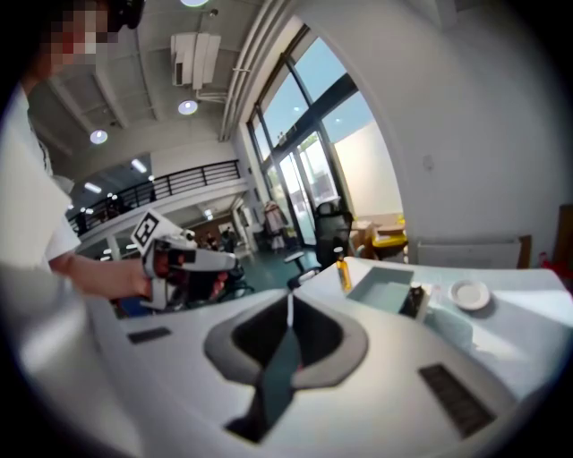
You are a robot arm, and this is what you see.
Operator: What's the z-distance of the point at column 367, row 125 from the camera?
Robot: approx. 1.36 m
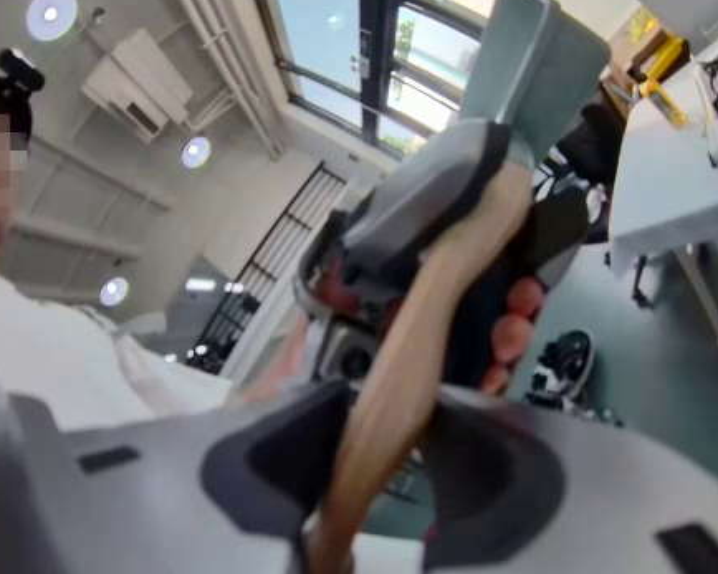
Operator: What's the z-distance of the point at column 181, row 336 from the camera?
Robot: approx. 5.31 m
